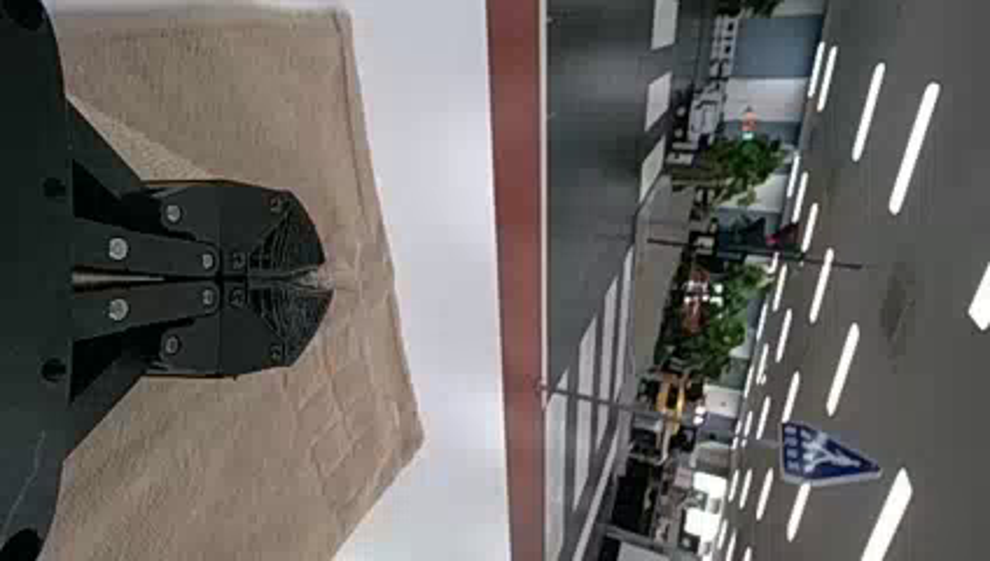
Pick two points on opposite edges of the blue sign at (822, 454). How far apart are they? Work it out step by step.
Actual span ≈ 42.4 cm
Opposite edges: (781, 454), (862, 454)
Span in pixels = 862 - 781 = 81 px
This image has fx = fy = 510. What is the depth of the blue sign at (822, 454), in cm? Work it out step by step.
Depth = focal length * actual span / span in pixels = 510 * 42.4 / 81 = 267.0 cm
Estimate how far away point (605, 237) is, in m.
5.052
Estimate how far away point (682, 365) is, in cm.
1035.4
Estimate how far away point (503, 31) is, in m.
2.337
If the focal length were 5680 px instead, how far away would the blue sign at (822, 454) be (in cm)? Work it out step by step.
Depth = focal length * actual span / span in pixels = 5680 * 42.4 / 81 = 2973.2 cm
